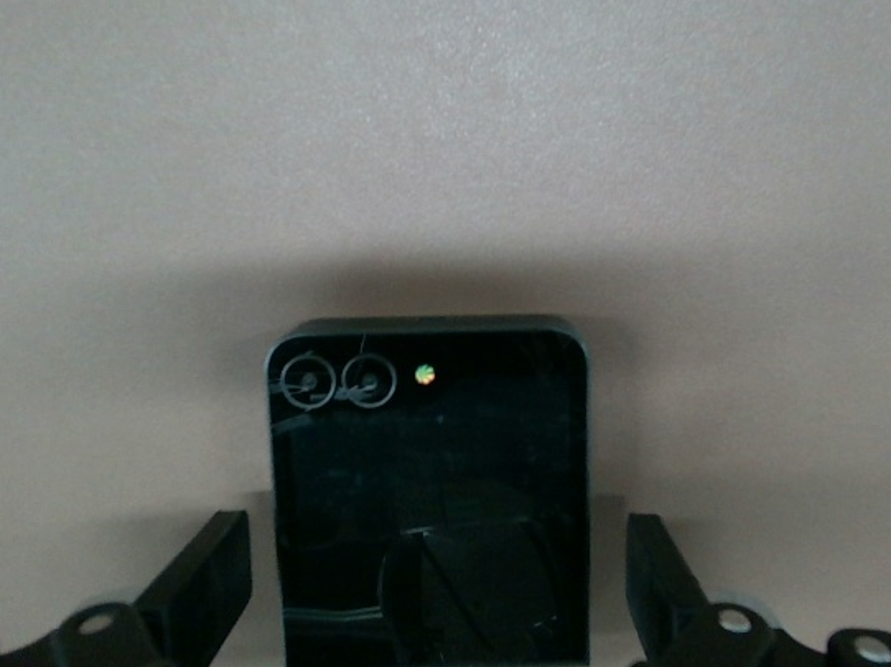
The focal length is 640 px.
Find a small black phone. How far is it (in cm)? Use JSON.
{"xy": [429, 437], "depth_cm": 13.2}
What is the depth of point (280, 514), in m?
0.134
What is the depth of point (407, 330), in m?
0.131
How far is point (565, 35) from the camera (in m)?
0.141
